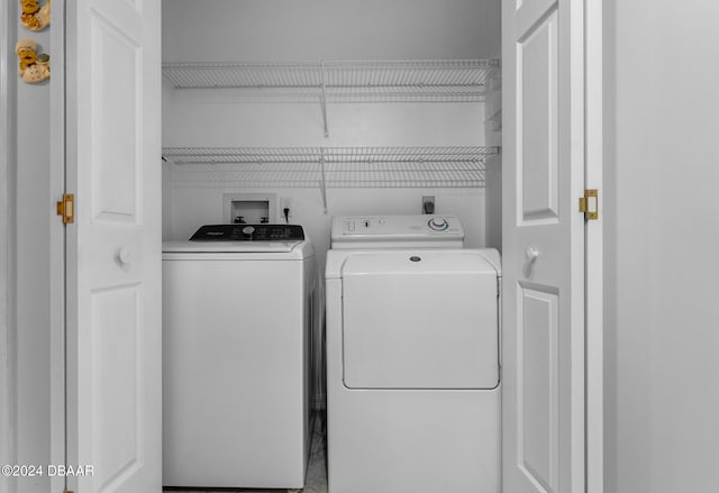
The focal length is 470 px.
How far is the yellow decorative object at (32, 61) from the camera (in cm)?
131.4
